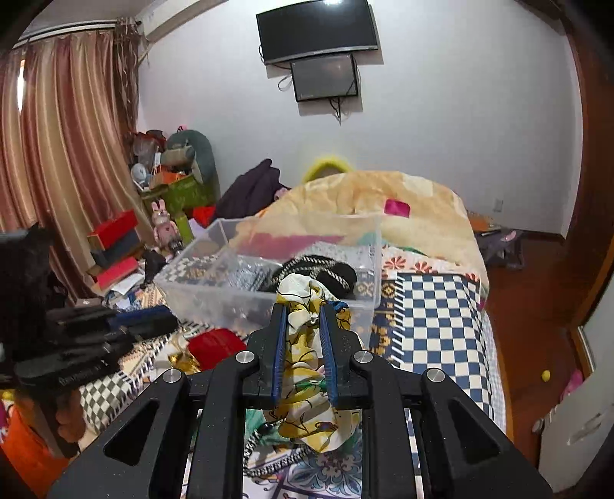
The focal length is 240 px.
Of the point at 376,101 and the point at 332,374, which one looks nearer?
the point at 332,374

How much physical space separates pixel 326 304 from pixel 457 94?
1661 millimetres

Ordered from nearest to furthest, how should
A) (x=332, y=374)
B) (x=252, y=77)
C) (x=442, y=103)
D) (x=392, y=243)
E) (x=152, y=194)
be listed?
1. (x=332, y=374)
2. (x=392, y=243)
3. (x=442, y=103)
4. (x=252, y=77)
5. (x=152, y=194)

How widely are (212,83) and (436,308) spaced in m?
1.95

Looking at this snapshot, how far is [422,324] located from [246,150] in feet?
5.67

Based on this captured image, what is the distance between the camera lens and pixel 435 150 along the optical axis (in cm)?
125.6

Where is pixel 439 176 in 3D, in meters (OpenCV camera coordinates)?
(0.938, -0.528, 1.341)

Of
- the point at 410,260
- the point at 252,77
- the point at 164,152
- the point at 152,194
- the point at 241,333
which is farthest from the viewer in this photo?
the point at 164,152

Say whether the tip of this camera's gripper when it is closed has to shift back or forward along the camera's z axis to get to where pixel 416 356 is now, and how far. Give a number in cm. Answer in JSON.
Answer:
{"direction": "forward", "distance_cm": 7.1}

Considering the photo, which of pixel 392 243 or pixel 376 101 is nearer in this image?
pixel 392 243

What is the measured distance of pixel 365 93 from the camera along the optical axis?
1.19m

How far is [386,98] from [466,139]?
23.19 inches

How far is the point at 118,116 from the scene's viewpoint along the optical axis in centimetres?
134.3

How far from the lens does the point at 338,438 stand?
85 mm

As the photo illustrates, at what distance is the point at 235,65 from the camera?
1.26 metres

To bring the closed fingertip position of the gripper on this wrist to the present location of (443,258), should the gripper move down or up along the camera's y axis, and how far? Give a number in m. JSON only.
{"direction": "up", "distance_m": 0.029}

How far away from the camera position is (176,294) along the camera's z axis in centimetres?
25.4

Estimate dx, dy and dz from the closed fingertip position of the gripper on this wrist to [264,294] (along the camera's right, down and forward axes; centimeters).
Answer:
(-3.3, -0.1, 8.0)

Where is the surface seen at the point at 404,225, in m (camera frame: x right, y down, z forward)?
(0.290, -0.081, 0.613)

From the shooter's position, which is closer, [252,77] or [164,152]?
[252,77]

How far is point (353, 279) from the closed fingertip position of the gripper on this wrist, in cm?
14.6

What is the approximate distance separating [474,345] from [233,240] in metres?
0.38

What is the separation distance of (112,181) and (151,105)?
0.84 metres

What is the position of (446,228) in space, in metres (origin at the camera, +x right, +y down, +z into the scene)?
(0.438, -0.077, 0.613)

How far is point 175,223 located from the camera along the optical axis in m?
1.11

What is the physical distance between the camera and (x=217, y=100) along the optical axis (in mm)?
1444

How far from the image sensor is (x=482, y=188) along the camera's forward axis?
126.2 centimetres
